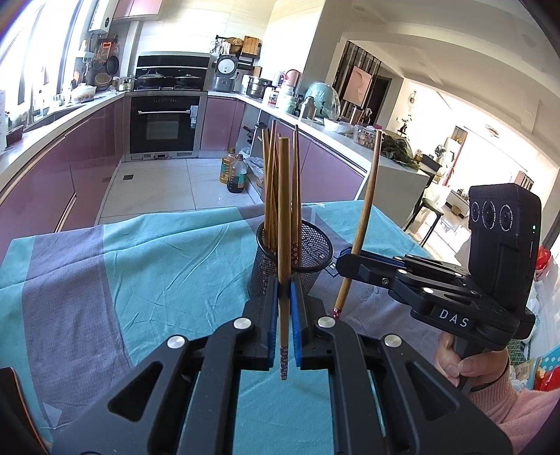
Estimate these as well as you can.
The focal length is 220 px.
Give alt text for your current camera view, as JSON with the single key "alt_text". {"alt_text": "A black gripper in front of a table with a blue and grey cloth and a black mesh holder of wooden sticks, with a kitchen with purple cabinets behind."}
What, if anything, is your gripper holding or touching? It appears to be holding a thin wooden stick upright.
For the cloth-covered table at [140, 266] and the spot at pixel [194, 148], which is farther from the camera? Reply in plain English. In this photo, of the cloth-covered table at [140, 266] and the spot at pixel [194, 148], the more distant one is the spot at pixel [194, 148].
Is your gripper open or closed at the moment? Mostly closed
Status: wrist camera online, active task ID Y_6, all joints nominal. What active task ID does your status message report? The active task ID is Y_6.
So how far away from us is the spot at pixel [352, 47] in this picture? Reply in plain English. The range from the camera to the spot at pixel [352, 47] is 2.49m.
Depth reading at the spot at pixel [414, 101]? Reply in plain English. From the lens, the spot at pixel [414, 101] is about 3.53m away.
